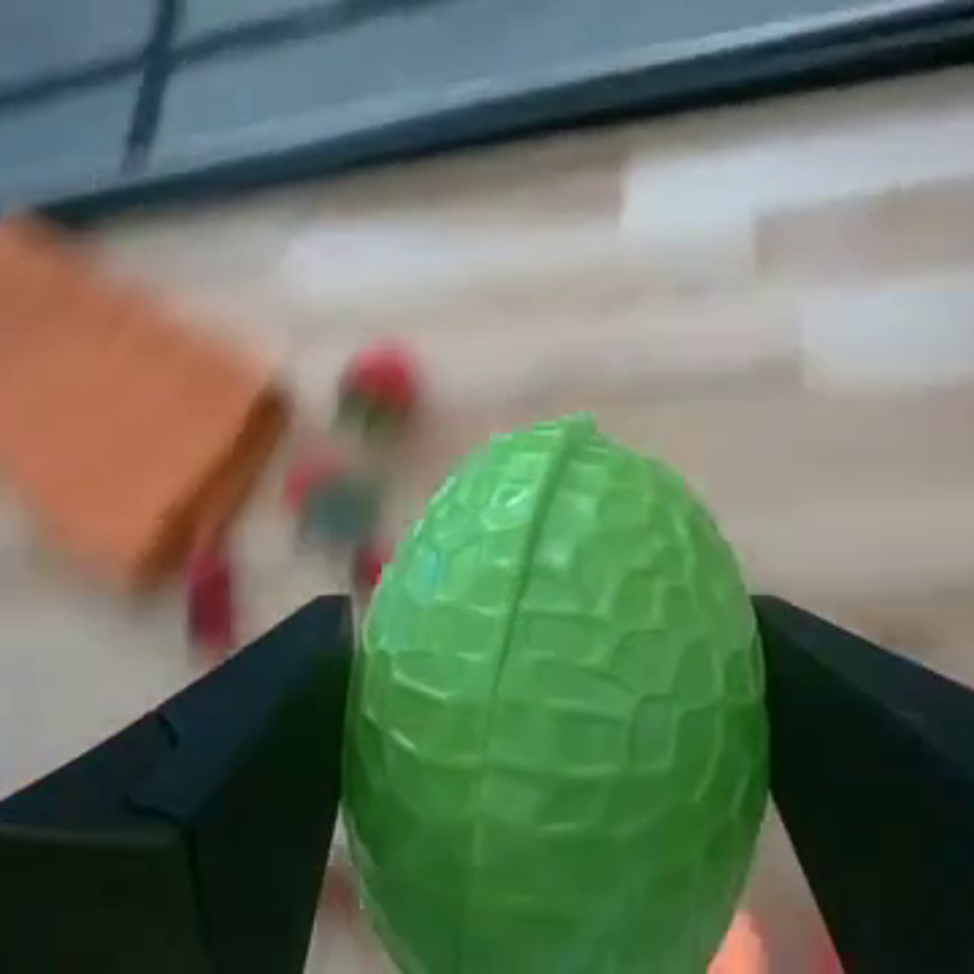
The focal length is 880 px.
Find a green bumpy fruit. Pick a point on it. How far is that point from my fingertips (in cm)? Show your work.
Where the fingertips would meet: pixel (571, 634), depth ≈ 10.9 cm
Green bumpy fruit: pixel (558, 675), depth ≈ 8.3 cm
Forward = object depth − fingertip depth = 8.3 − 10.9 = -2.6 cm
Right of the fingertips ≈ -0.4 cm
Down from the fingertips ≈ -0.1 cm
Total distance = √(forward² + right² + down²) = √((-2.6)² + (-0.4)² + (-0.1)²) = 2.6 cm
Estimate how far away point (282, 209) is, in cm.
45.8
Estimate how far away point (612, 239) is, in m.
0.39
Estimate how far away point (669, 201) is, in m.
0.39
